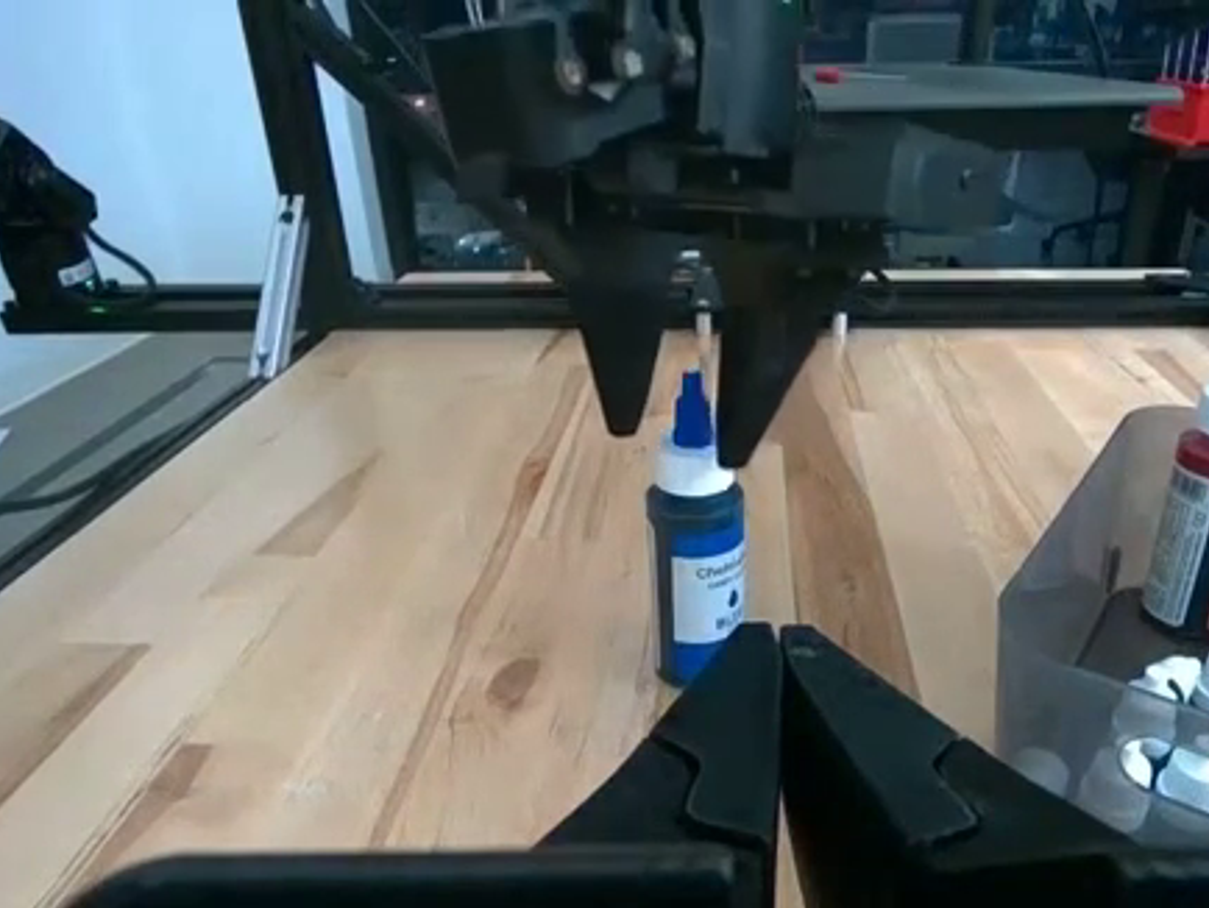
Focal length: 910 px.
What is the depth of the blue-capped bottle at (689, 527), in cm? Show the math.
Real span: about 3.1 cm
Edge pixels: (653, 527), (742, 527)
Span in the image = 742 - 653 = 89 px
Distance = focal length * real span / span in the image = 910 * 3.1 / 89 = 31.7 cm
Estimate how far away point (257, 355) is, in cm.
65.9
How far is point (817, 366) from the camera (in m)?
0.650
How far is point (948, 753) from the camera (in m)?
0.071
